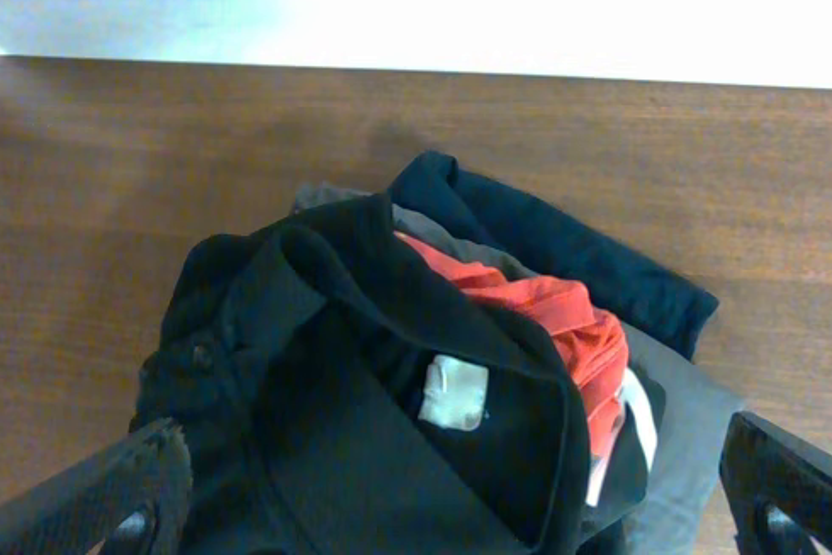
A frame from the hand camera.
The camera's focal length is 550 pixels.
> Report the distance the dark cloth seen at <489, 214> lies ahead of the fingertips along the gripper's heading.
Still 29.2 cm.
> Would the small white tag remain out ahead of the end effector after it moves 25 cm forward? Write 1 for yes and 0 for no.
0
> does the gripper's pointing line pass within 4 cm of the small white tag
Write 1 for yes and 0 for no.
0
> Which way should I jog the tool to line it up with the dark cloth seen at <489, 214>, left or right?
I'm going with right.
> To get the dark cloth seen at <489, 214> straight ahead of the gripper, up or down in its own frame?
Go down.
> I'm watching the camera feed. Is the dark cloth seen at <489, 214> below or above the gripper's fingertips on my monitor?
In the image, the dark cloth seen at <489, 214> is above the gripper's fingertips.
